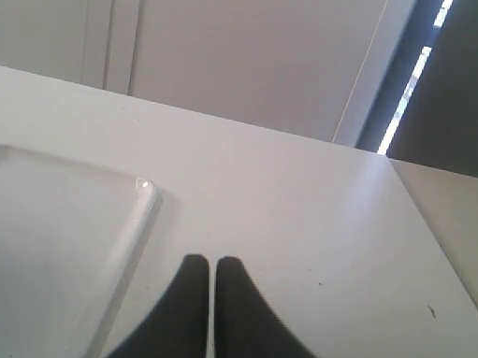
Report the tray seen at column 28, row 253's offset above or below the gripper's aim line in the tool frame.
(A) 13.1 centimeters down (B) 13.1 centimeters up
A
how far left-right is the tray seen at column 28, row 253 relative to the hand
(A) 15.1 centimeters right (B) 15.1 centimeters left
B
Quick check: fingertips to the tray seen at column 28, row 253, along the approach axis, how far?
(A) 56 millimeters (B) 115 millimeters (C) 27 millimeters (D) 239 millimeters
D
